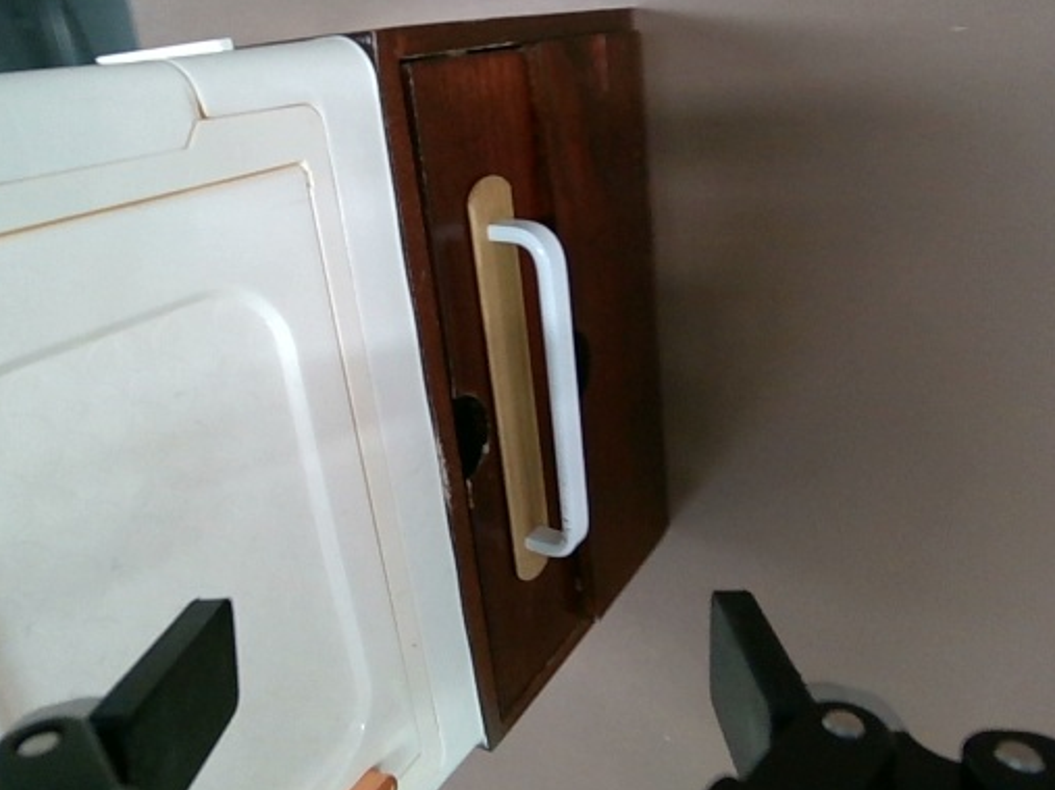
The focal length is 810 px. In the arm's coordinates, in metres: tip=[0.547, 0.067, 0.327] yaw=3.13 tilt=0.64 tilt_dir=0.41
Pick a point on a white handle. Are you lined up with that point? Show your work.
White handle: at (525, 235)
Where the gripper would land if lowered straight down: (858, 195)
Offset right in the picture: about -0.102 m
Offset up in the picture: about 0.005 m (as if seen from straight overhead; perspective puts the point's pixel below the landing spot)
Picture right, in the arm's axes = (cos(yaw), sin(yaw)) = (cos(3.13), sin(3.13)) = (-1.000, 0.012)
Picture up, in the arm's axes = (-sin(yaw), cos(yaw)) = (-0.012, -1.000)
Move = offset right * picture right + offset up * picture up = -0.102 * (-1.000, 0.012) + 0.005 * (-0.012, -1.000) = (0.102, -0.006) m
New position = tip + move = (0.547, 0.067) + (0.102, -0.006) = (0.649, 0.061) m
Distance to move = sqrt(0.102^2 + (-0.006)^2) = 0.102 m
Lined up (within 0.02 m)? 0.102 >= 0.02, so no
